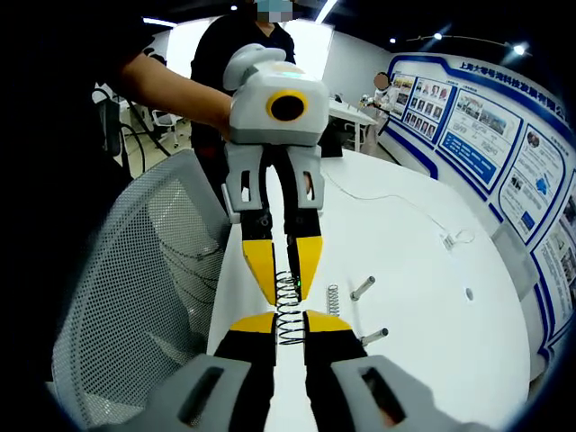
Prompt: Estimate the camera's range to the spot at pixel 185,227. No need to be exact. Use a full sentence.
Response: Relative to the camera, the spot at pixel 185,227 sits at a depth of 27 cm.

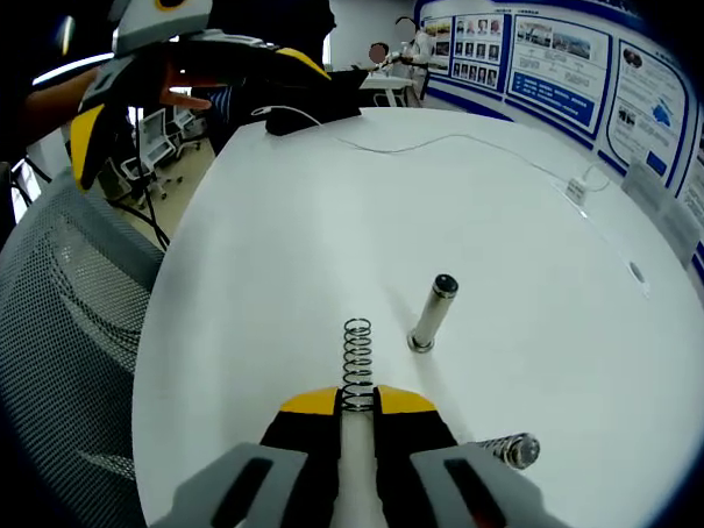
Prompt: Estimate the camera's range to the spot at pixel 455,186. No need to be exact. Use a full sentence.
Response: Relative to the camera, the spot at pixel 455,186 sits at a depth of 27 cm.

